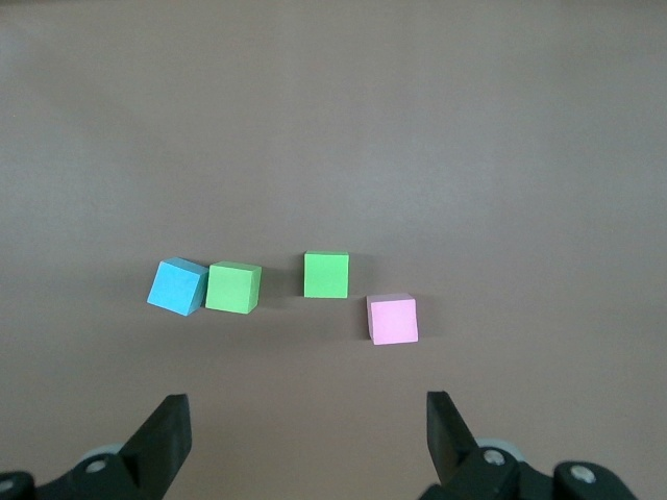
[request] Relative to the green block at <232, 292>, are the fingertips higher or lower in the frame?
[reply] Lower.
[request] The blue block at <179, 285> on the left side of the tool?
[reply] Yes
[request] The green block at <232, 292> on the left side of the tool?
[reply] Yes
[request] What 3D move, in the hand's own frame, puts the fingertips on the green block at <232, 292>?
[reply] 13 cm to the left, 4 cm down, 39 cm forward.
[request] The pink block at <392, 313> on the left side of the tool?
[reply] No
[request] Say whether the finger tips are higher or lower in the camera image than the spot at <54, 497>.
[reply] Higher.
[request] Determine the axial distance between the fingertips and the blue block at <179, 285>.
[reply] Approx. 39 cm.
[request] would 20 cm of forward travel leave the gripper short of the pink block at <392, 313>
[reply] Yes
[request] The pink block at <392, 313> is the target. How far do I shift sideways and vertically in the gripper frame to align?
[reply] 9 cm to the right, 7 cm down.
